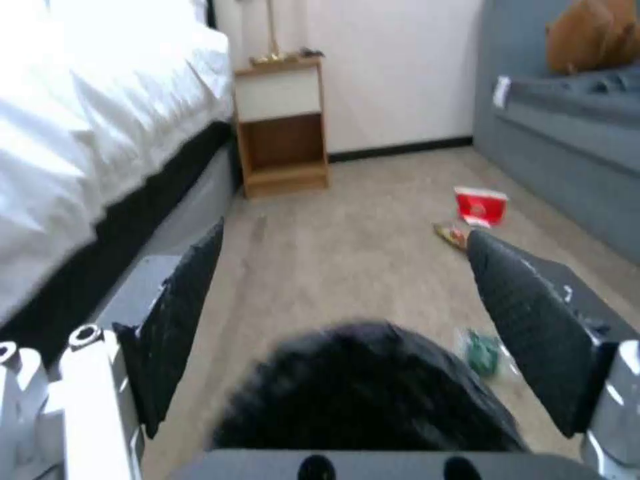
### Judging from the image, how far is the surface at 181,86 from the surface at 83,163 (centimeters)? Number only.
49.8

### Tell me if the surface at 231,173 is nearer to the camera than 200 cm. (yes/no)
Yes

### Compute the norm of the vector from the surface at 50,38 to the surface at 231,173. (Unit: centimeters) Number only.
97.4

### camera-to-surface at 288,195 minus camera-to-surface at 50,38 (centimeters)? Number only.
97.2

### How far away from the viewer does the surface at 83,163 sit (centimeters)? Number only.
60.7

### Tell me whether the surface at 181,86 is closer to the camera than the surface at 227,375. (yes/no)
No

